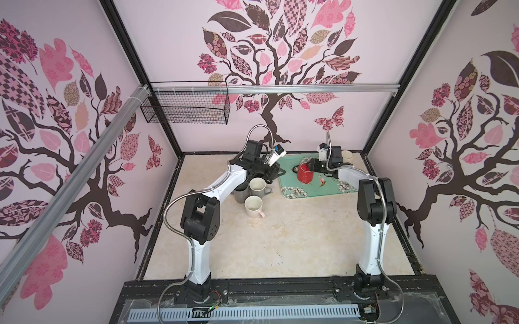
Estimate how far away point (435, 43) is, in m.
0.779
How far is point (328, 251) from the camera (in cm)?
86.2
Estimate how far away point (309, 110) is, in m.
1.074
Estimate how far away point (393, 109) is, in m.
1.018
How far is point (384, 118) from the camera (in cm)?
106.4
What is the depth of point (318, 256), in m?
0.844
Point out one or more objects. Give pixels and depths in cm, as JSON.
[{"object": "black wire basket", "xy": [212, 106], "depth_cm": 81.3}, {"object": "black right corner post", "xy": [428, 40], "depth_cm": 77.9}]
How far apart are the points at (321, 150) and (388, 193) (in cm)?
42.9
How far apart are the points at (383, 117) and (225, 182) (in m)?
0.949
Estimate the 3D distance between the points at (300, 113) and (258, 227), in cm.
64.7
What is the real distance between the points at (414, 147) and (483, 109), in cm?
28.0
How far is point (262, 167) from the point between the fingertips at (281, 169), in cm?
14.3
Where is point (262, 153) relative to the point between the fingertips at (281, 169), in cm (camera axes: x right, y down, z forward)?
-8.8, -6.1, -13.1
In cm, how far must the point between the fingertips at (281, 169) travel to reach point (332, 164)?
22.3
